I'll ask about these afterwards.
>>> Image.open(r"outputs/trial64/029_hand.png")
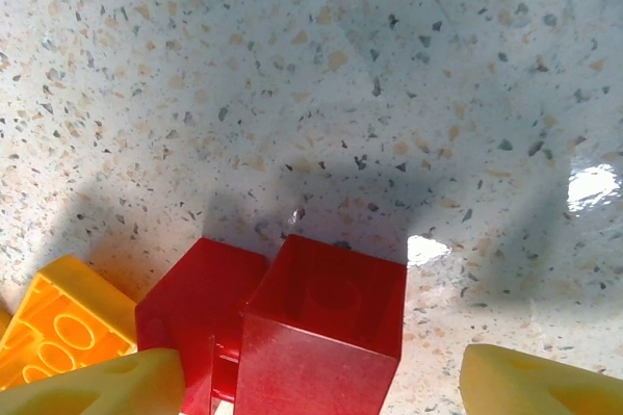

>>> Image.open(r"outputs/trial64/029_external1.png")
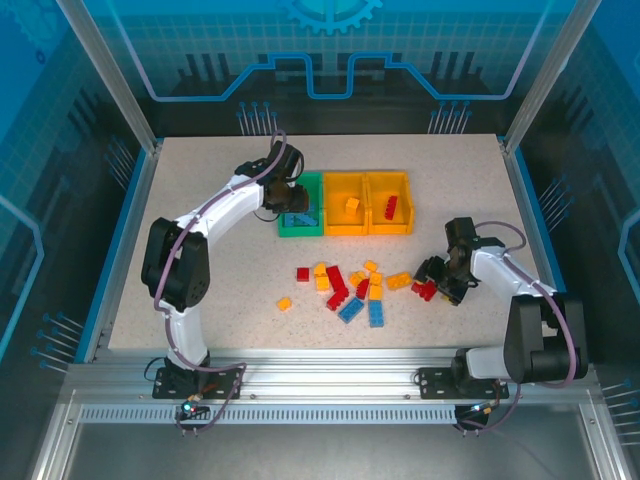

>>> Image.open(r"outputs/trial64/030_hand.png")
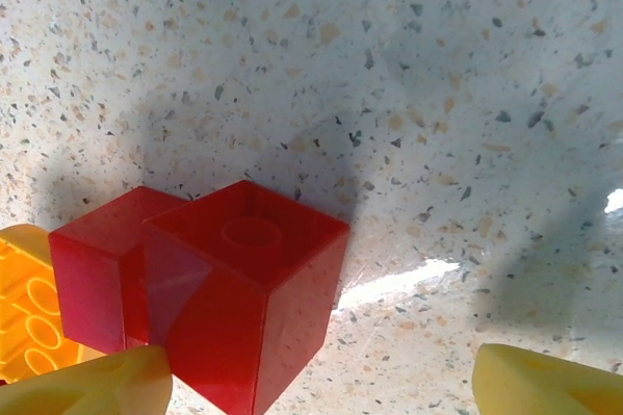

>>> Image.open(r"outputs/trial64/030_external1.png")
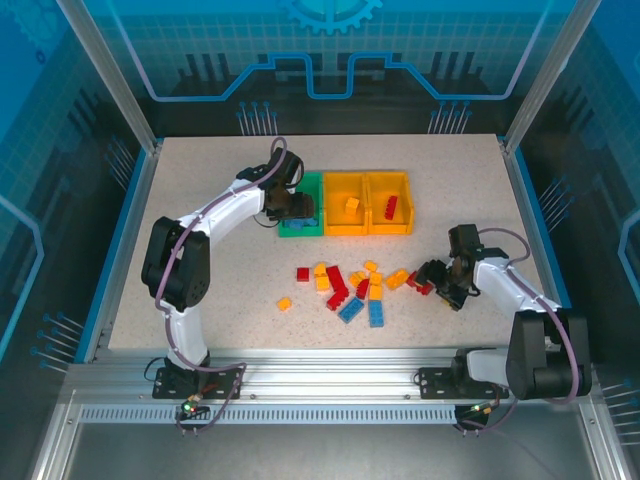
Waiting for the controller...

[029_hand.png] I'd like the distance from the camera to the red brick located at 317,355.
~81 mm
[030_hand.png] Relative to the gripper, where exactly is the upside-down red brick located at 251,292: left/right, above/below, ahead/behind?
13 mm left; 27 mm up; 9 mm back
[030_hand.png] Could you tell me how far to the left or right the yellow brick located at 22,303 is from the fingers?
92 mm left
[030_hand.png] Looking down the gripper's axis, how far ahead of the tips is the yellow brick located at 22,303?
~31 mm
